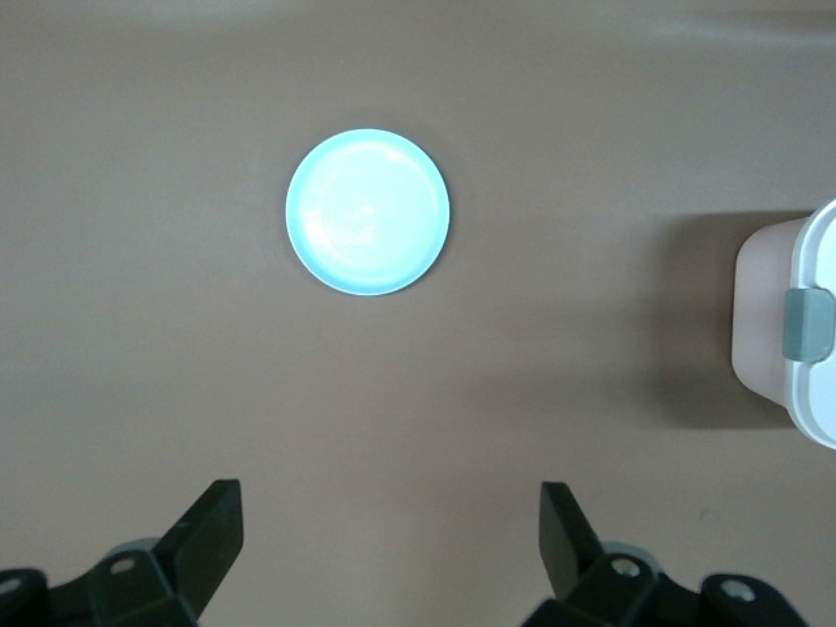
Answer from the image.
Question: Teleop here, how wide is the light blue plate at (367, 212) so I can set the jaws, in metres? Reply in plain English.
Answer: The span of the light blue plate at (367, 212) from edge to edge is 0.187 m.

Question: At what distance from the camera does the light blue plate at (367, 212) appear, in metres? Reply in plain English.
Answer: Looking through the camera, the light blue plate at (367, 212) is about 0.584 m away.

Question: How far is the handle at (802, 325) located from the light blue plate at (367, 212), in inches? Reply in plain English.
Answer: The distance of the handle at (802, 325) from the light blue plate at (367, 212) is about 17.4 in.

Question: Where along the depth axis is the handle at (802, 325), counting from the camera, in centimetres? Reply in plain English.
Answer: Relative to the camera, the handle at (802, 325) sits at a depth of 44.1 cm.

